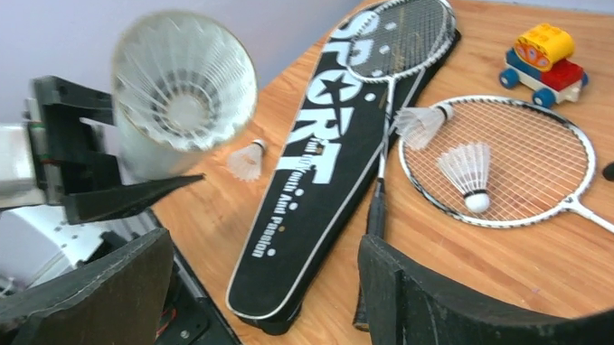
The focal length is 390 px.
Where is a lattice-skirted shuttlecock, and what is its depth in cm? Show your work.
Position in the image: (420, 121)
Endpoints: (423, 107), (427, 144)
Size in the image = sqrt((427 - 423)**2 + (144 - 107)**2) = 37 px
Real size ~ 5.2 cm
Depth = focal length * real size / size in the image = 390 * 5.2 / 37 = 54.8 cm
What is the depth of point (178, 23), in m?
0.171
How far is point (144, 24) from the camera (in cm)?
16.4
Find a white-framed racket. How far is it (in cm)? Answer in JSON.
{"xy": [543, 169], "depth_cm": 46.4}
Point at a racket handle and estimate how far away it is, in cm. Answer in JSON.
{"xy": [377, 209], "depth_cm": 50.3}
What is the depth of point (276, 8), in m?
0.808
